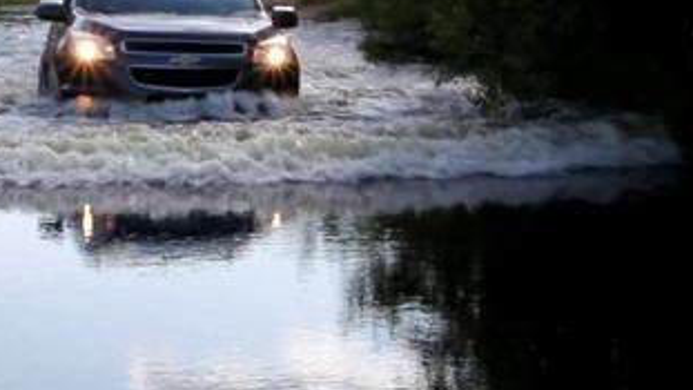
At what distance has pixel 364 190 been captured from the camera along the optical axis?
14.2 meters

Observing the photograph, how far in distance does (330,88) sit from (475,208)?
24.8 ft

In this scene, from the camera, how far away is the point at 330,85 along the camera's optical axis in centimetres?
2100

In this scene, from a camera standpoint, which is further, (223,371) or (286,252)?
(286,252)

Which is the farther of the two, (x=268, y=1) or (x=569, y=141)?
(x=268, y=1)

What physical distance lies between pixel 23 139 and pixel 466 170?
139 inches

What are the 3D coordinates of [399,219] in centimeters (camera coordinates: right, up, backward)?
(35, -16, -1275)

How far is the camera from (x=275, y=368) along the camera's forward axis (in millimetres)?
8357

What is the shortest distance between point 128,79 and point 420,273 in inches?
263

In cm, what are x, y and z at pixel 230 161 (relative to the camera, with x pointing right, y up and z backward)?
(-89, 26, -1466)

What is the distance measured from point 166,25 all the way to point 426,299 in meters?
7.57

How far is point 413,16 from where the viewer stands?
2031 cm

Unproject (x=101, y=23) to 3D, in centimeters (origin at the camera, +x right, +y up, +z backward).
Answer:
(-220, 154, -1703)

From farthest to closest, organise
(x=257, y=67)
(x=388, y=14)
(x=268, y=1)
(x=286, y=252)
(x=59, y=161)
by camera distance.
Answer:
(x=268, y=1), (x=388, y=14), (x=257, y=67), (x=59, y=161), (x=286, y=252)

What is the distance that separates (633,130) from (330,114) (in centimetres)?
293

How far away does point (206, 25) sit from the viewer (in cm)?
1721

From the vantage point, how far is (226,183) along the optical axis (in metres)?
14.2

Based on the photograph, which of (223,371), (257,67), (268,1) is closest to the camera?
(223,371)

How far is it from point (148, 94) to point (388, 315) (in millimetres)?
7649

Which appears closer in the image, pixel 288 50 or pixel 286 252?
pixel 286 252

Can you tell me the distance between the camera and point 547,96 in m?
17.3

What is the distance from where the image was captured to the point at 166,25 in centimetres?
1701

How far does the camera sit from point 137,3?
18.1m
